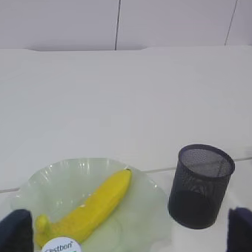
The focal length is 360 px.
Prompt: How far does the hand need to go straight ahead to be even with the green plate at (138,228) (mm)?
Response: 354

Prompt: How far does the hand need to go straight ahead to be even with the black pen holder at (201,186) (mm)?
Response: 354

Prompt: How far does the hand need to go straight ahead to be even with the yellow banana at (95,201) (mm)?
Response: 357

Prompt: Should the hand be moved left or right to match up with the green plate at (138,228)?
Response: right

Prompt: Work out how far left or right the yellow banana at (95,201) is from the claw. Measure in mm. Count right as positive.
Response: -46

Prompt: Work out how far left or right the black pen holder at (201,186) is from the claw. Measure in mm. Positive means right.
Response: 105

